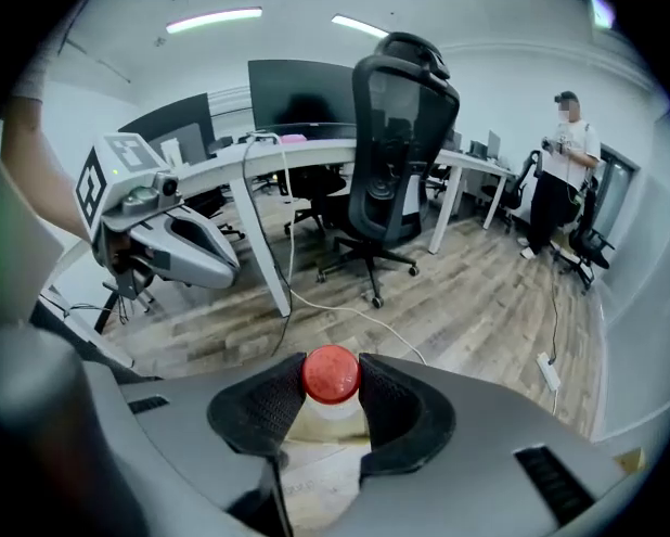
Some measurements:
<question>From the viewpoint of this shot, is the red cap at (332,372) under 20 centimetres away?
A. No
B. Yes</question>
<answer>B. Yes</answer>
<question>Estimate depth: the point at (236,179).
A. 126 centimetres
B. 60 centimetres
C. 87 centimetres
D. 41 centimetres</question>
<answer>D. 41 centimetres</answer>
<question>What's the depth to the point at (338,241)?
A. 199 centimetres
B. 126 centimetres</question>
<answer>B. 126 centimetres</answer>
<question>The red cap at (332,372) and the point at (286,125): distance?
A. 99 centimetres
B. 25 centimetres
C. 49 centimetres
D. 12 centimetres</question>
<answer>A. 99 centimetres</answer>
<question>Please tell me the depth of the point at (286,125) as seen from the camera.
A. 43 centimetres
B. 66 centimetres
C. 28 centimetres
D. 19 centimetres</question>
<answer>B. 66 centimetres</answer>
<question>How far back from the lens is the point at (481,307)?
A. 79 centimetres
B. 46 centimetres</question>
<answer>A. 79 centimetres</answer>
